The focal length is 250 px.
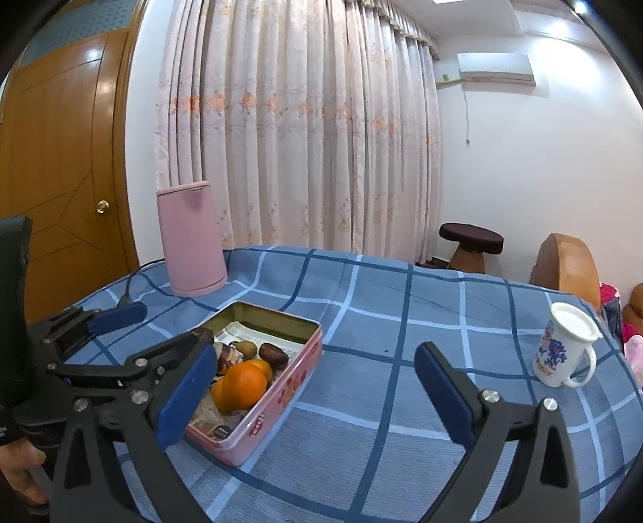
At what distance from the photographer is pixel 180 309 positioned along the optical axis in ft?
1.349

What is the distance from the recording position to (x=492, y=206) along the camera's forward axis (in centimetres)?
186.4

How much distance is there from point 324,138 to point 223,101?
2.158 feet

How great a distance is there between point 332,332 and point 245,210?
37.61 inches

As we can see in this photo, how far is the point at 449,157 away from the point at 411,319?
242.6 cm

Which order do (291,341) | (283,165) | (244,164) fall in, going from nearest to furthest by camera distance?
(291,341) < (244,164) < (283,165)

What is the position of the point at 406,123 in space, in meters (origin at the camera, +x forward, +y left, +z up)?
(1.682, -0.777, 1.280)

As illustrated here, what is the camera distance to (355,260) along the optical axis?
0.478 meters

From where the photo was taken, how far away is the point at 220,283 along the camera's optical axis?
0.501m

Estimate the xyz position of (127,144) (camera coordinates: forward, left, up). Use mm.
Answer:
(748, 837, 589)

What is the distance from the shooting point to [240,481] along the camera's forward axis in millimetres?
152

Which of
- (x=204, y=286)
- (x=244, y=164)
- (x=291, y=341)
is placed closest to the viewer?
(x=291, y=341)

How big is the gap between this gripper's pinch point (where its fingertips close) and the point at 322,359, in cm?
19.6

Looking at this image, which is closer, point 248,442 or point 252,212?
point 248,442

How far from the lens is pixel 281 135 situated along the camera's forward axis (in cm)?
116.8

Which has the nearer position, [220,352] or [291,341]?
[220,352]

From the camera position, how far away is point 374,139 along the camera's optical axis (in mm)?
1509

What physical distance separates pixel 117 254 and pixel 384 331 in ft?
3.817

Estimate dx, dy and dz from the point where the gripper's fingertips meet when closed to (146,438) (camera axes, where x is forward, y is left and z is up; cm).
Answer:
(-8.4, 4.8, -0.9)

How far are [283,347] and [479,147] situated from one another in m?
2.577

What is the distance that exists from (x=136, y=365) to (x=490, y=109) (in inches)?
110.83

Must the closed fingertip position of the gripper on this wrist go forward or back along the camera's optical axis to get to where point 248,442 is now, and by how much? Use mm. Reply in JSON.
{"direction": "forward", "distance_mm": 46}

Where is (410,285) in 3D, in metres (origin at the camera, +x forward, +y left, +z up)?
(0.421, -0.175, -0.017)

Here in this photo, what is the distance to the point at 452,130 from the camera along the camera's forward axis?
1.897m

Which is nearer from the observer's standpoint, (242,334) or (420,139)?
(242,334)

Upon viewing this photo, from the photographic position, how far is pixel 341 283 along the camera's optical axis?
0.461m

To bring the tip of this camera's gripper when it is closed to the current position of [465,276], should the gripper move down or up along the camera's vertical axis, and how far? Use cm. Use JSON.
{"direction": "up", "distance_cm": 3.5}
